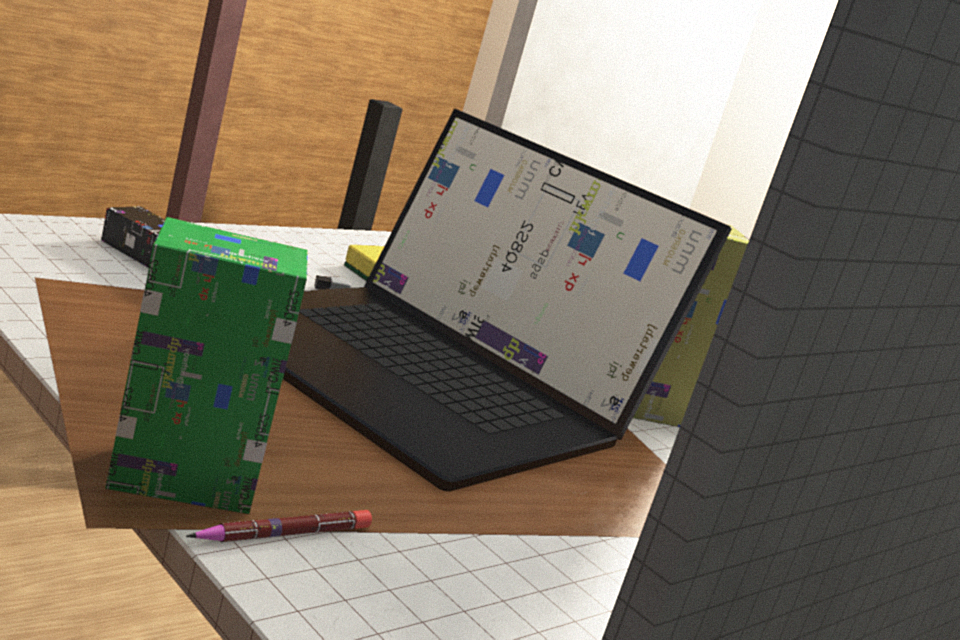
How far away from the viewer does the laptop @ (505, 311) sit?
Around 114.8 cm.
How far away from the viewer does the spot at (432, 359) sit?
Around 110.1 cm.
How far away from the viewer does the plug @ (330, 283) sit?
Around 123.4 cm.
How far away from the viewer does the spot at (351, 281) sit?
Around 129.7 cm.
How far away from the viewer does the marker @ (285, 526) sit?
Around 75.1 cm.
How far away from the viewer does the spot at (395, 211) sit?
Around 473.2 cm.
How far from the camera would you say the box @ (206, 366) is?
Around 72.9 cm.
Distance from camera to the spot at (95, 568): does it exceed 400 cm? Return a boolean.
False
